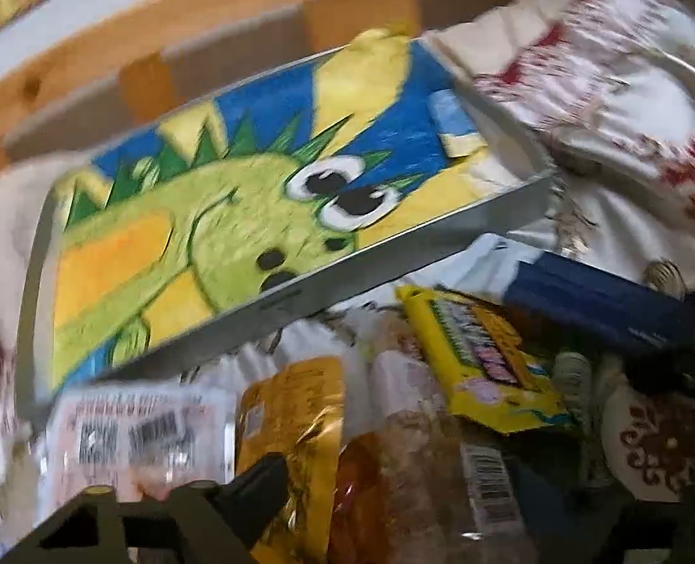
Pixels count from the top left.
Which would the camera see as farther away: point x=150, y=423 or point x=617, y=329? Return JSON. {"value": "point x=150, y=423"}
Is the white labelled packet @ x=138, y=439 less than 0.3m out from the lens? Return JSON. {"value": true}
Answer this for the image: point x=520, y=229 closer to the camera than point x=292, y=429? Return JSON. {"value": false}
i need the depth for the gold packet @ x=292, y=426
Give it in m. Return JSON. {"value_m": 0.171}
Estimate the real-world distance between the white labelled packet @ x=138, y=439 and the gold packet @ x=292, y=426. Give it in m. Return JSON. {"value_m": 0.074}
